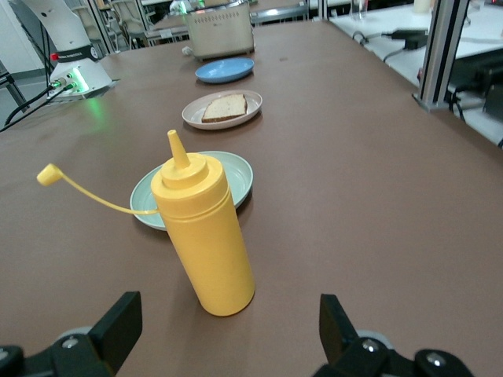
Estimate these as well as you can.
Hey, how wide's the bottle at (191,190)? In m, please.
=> 0.057 meters
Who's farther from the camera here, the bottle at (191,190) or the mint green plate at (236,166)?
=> the mint green plate
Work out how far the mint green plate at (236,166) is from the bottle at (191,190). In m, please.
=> 0.308 meters
